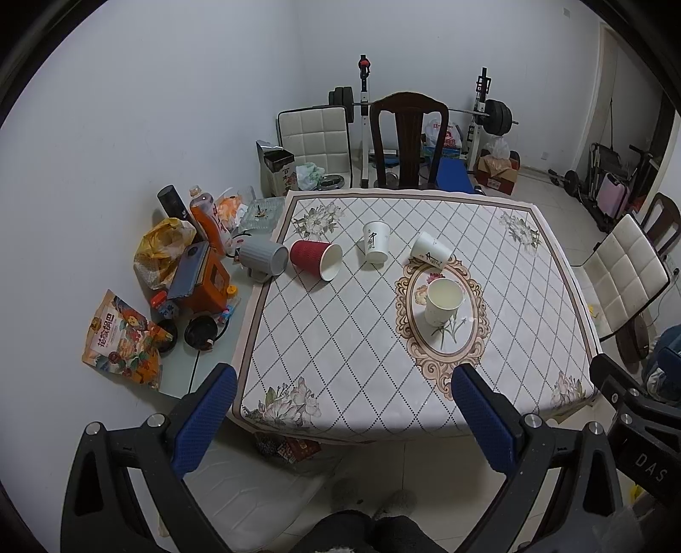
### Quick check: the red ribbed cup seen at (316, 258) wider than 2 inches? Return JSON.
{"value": true}

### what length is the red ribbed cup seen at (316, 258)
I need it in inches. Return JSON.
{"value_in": 5.0}

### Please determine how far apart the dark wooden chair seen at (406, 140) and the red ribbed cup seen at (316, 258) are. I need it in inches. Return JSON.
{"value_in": 40.2}

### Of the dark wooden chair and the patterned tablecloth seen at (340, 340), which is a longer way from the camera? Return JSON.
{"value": "dark wooden chair"}

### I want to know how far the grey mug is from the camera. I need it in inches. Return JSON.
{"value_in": 23.0}

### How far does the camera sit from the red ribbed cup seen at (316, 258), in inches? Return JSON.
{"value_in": 22.1}

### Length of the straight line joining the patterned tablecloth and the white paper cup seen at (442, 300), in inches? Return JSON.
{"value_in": 8.5}

